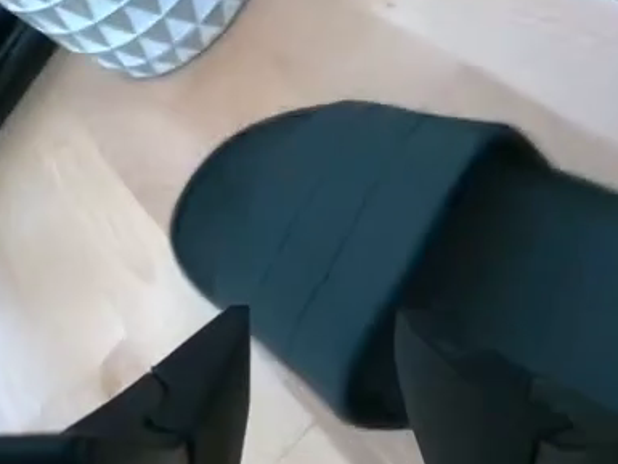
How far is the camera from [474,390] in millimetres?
73

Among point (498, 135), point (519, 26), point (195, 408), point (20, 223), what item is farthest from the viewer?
point (20, 223)

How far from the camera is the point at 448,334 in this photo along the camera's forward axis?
0.303ft

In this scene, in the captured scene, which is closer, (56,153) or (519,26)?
(519,26)

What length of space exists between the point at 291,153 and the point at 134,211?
0.413 feet

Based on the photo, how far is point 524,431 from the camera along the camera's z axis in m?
0.062

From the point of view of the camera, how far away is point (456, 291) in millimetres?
167

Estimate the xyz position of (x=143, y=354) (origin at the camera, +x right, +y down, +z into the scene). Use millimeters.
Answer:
(-80, 59, 245)

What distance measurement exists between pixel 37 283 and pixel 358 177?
222 millimetres

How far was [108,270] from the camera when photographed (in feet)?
0.886

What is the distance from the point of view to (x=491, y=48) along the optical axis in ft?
0.684

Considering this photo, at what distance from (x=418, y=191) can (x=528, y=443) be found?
0.094m

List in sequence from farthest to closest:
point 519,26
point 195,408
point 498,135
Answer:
point 519,26 → point 498,135 → point 195,408

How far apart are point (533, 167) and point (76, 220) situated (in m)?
0.240

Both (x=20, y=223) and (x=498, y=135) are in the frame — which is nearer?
(x=498, y=135)

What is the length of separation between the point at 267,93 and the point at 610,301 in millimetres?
172

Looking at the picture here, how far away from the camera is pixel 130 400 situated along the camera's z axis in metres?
0.065

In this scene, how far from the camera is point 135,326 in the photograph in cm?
25.1

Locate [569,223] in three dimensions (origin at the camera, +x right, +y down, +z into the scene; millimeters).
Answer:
(78, -2, 160)

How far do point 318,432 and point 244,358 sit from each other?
0.123 m

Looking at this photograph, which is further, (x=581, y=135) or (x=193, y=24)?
(x=193, y=24)

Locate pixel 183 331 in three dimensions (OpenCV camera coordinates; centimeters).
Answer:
(-5.8, 4.6, 23.8)

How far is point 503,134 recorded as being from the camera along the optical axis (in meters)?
0.150
